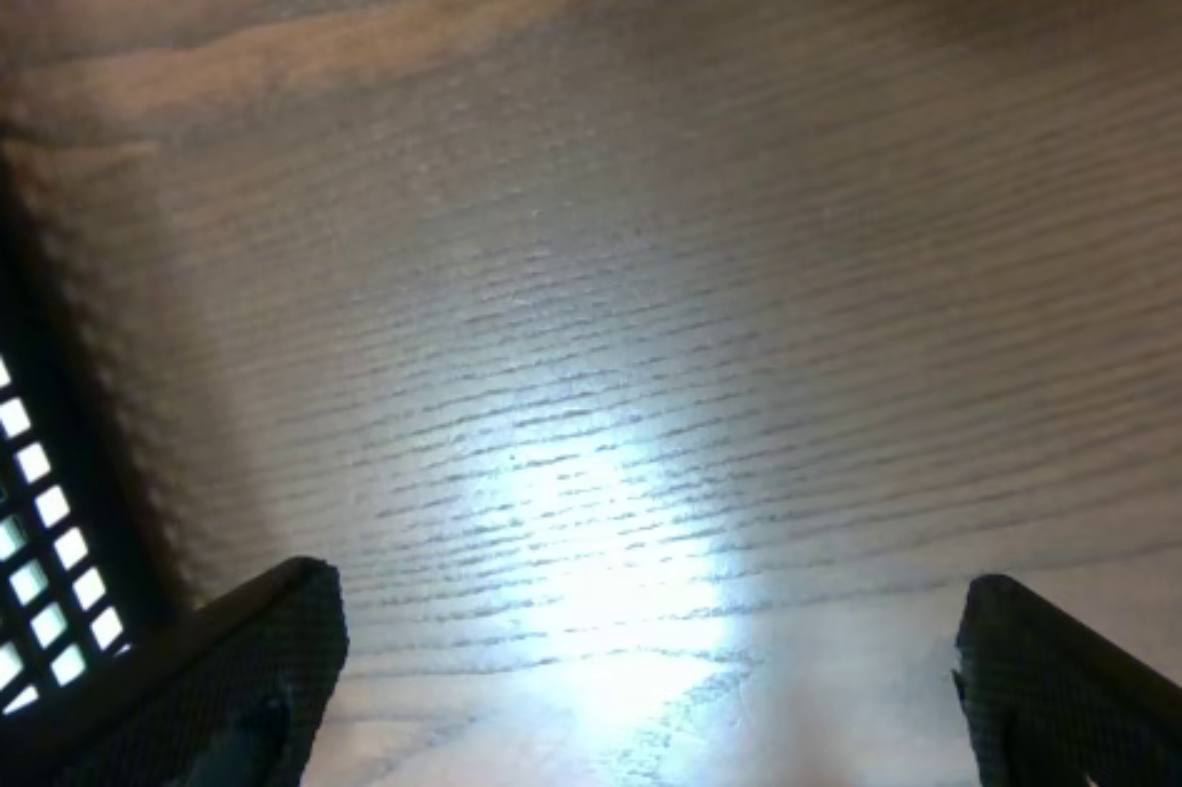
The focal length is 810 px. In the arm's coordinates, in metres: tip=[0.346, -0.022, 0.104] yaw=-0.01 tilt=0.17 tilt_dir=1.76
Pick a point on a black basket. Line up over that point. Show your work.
Black basket: at (11, 583)
Spot straight below the gripper: (663, 353)
Offset right in the image ≈ -0.151 m
Offset up in the image ≈ -0.048 m
Image right, in the arm's axes = (cos(yaw), sin(yaw)) = (cos(-0.01), sin(-0.01)) = (1.000, -0.010)
Image up, in the arm's axes = (-sin(yaw), cos(yaw)) = (0.010, 1.000)
Move = offset right × image right + offset up × image up = -0.151 × (1.000, -0.010) + (-0.048) × (0.010, 1.000) = (-0.151, -0.046) m
New position = tip + move = (0.346, -0.022) + (-0.151, -0.046) = (0.195, -0.068) m
Length of the move = √((-0.151)² + (-0.046)²) = 0.158 m
Lined up already (within 0.02 m)? 0.158 ≥ 0.02, so no
